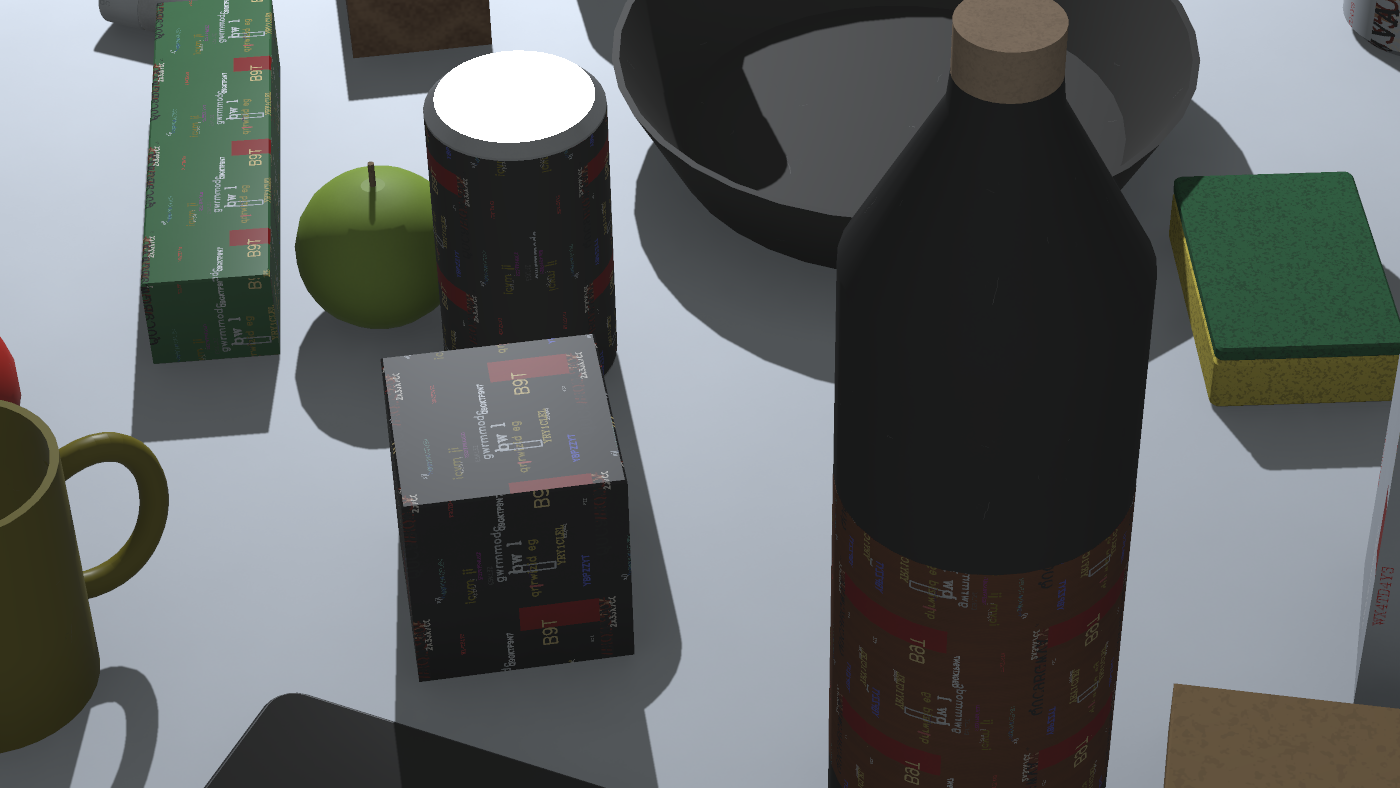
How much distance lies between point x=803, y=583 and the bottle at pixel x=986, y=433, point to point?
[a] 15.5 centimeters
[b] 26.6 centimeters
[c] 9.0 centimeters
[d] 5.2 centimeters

b

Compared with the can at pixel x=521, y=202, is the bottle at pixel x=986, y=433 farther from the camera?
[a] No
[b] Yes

a

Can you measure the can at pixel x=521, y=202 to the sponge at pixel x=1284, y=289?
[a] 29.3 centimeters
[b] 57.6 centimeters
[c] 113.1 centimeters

a

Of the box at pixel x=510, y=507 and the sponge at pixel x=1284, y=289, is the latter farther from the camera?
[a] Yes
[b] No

a

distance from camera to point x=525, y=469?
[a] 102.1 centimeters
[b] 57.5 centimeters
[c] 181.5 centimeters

a

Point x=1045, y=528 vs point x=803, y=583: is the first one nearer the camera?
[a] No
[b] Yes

b

